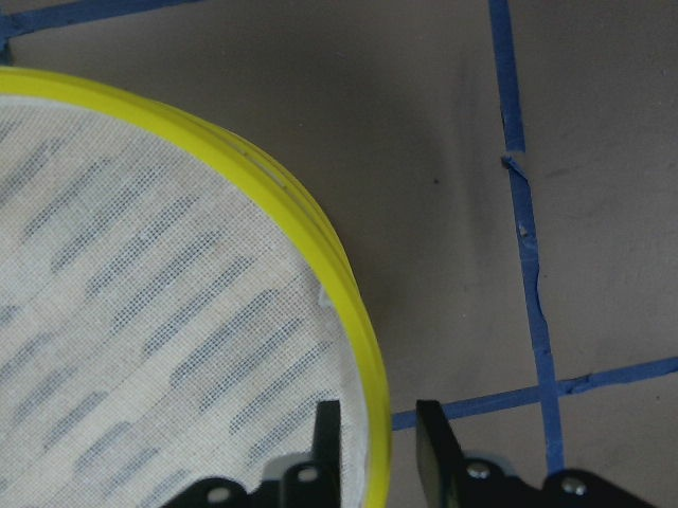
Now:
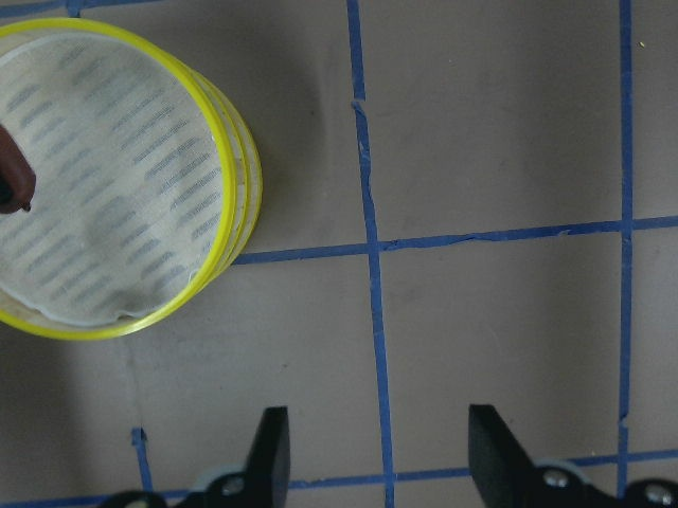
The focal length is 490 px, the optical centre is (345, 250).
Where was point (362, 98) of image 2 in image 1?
[520, 149]
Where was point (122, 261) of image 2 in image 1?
out of view
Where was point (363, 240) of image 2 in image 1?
[533, 382]
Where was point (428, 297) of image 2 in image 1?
[639, 458]
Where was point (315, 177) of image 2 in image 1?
[446, 289]
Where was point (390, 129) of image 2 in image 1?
[569, 197]
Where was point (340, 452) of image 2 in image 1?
out of view
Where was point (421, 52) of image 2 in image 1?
[615, 61]
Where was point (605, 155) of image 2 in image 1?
out of view
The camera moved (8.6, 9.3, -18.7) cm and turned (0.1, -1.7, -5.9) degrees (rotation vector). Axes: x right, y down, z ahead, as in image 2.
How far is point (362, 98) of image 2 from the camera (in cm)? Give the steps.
In image 1: (520, 149)
Lens distortion: small
Corrected for the turn = (520, 149) rotated by (-0.1, 1.7, 5.9) degrees = (546, 168)
Disparity in x = 546 - 362 = 184 px
Pixels from centre = 546 - 345 = 201 px
Depth = (focal length · move right - pixels from centre · move ahead) / disparity = (490 · 8.6 - 201 · (-18.7)) / 184 = (4214 - (-3758.7)) / 184 = 7972.7 / 184 = 43.3 cm
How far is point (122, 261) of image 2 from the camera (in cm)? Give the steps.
In image 1: out of view, so can't triangulate
Depth ≈ 37.1 cm
